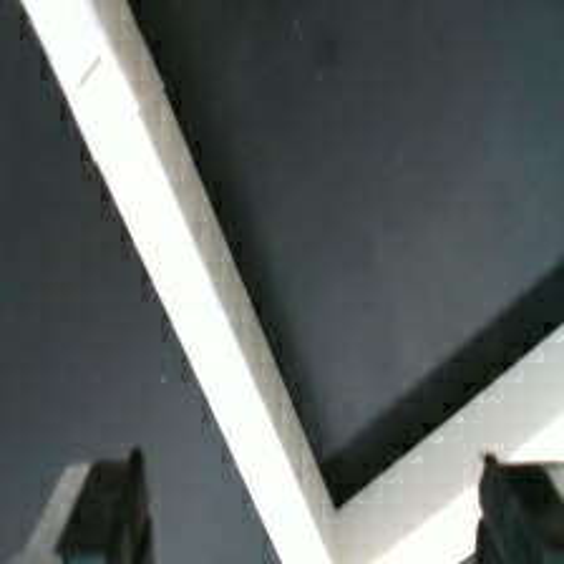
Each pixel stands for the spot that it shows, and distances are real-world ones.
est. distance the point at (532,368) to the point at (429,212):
6.7 centimeters
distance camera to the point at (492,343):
19.7 centimeters
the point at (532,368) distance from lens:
19.1 centimeters
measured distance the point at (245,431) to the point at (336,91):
9.2 centimeters
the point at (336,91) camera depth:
17.1 centimeters
